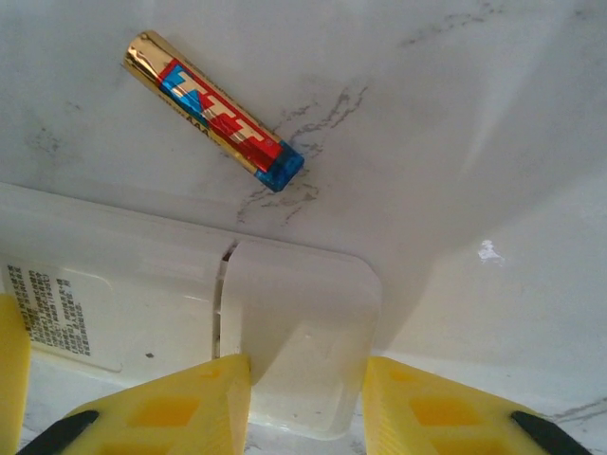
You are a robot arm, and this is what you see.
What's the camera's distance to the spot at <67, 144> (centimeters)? roughly 9.6 cm
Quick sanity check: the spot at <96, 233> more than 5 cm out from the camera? yes
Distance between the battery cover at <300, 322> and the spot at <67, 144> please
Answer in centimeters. roughly 7.5 cm
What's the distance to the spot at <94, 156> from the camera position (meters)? roughly 0.096 m
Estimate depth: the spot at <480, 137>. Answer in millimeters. roughly 77 mm
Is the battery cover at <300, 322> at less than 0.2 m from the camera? yes
